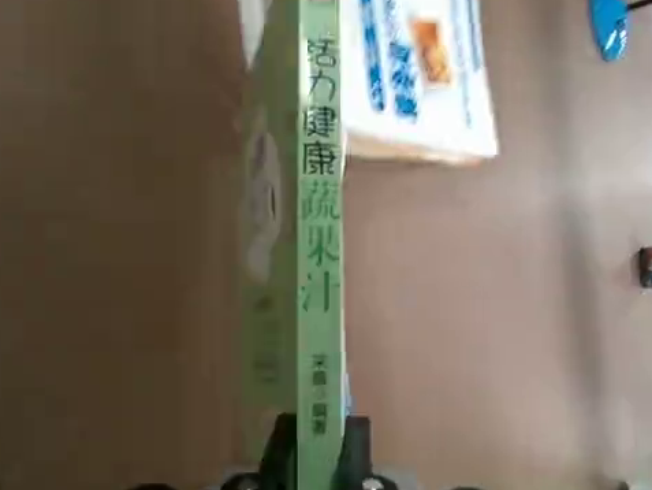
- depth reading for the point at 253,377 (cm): 22
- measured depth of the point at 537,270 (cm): 63
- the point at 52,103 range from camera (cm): 26
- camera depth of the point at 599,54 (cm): 91
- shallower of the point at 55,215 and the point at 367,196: point at 55,215
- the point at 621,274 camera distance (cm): 88
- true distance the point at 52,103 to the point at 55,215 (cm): 5
